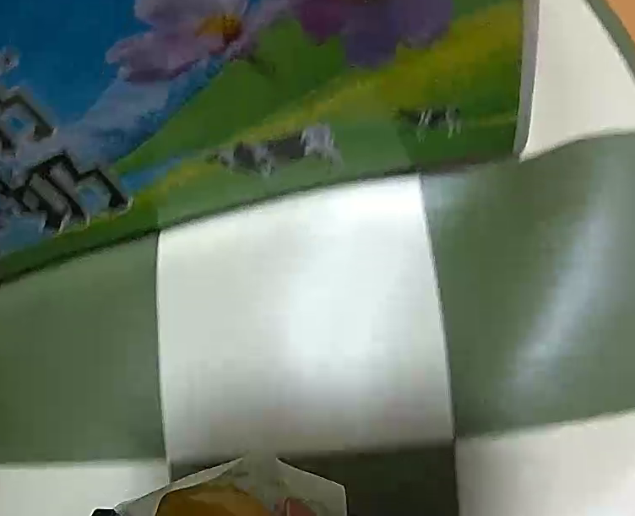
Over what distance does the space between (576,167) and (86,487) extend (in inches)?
7.76

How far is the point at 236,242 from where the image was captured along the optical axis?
170mm

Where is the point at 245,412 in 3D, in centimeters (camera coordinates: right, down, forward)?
(-2.1, 4.6, 15.1)

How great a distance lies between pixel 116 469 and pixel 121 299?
0.06 meters

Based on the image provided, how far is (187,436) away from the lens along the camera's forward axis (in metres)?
0.15

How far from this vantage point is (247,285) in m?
0.17

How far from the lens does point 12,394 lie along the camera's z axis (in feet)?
0.55

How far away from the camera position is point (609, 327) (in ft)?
0.47

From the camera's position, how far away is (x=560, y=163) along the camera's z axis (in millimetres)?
162

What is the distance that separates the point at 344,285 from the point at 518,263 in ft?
0.18

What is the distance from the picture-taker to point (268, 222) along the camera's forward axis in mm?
171

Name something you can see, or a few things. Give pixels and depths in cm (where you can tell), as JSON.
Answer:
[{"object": "checkered counter", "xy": [287, 323], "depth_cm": 15.8}, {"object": "blue box", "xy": [101, 52]}]

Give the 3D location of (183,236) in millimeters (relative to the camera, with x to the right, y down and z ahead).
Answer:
(-45, -8, 175)

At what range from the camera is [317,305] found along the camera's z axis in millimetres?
159

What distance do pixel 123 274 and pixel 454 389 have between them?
0.377 ft
